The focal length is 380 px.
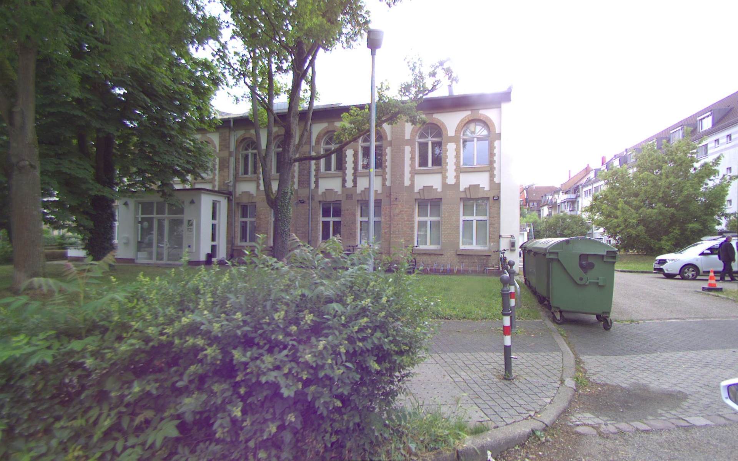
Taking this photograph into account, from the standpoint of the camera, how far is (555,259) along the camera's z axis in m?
6.40

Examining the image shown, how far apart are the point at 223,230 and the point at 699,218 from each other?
29373mm

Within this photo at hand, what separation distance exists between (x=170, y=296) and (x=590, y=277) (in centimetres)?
762

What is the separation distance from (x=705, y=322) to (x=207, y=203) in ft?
64.4

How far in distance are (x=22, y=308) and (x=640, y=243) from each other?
3355cm

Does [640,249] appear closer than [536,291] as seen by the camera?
No

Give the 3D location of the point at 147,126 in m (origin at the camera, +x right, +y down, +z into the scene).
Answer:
(-7.86, -3.59, 13.27)

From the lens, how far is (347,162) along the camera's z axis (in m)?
18.9

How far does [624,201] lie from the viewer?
93.2 ft

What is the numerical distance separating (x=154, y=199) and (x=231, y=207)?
5419mm

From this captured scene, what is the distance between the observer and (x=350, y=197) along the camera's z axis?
18.8 meters

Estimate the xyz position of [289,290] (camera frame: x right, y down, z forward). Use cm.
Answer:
(-185, 123, 852)

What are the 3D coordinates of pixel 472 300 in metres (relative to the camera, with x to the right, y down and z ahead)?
(2.03, 1.31, 7.63)

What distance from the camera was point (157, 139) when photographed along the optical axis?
13.2 metres

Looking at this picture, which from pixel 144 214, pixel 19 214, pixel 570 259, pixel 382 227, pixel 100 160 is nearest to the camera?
pixel 570 259

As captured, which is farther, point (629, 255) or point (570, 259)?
point (629, 255)

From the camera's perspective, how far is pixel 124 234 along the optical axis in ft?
67.2

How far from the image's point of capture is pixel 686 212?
86.1ft

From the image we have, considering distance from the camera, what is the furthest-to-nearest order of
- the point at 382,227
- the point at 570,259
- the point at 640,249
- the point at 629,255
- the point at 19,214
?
1. the point at 640,249
2. the point at 629,255
3. the point at 382,227
4. the point at 19,214
5. the point at 570,259

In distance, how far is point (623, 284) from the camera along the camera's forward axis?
1178cm

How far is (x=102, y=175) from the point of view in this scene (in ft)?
46.5

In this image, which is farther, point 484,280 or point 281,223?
point 281,223

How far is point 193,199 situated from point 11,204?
1224 centimetres
